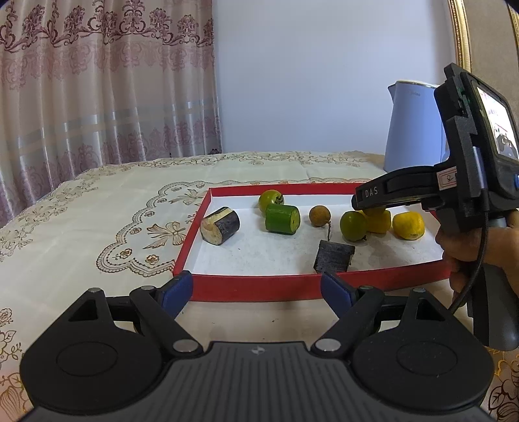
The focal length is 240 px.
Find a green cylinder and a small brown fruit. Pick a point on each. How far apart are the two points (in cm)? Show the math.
Green cylinder: at (282, 219), depth ≈ 27.4 cm
Small brown fruit: at (319, 216), depth ≈ 29.3 cm
Difference in the image plane ≈ 4.8 cm
Depth difference = 29.3 − 27.4 = 1.9 cm
Distance = √(difference in the image plane² + depth difference²) = √(4.8² + 1.9²) = 5.2 cm
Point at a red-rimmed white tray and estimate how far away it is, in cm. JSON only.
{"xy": [253, 287], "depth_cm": 18.7}
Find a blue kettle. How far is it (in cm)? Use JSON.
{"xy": [412, 130], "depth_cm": 42.7}
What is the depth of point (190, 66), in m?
1.07
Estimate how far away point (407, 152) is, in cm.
45.1
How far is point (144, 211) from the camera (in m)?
0.36
